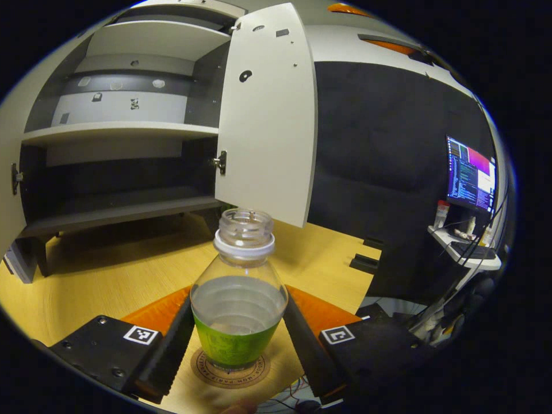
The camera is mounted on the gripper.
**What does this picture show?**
A gripper is around an open clear bottle with a green label on a wooden surface, with an open cabinet behind it and a lit screen off to the right.

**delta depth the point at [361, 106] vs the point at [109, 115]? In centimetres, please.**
80.2

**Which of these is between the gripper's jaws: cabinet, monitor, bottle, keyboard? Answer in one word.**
Bottle

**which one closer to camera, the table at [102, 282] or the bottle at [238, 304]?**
bottle

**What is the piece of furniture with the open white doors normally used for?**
Storing things

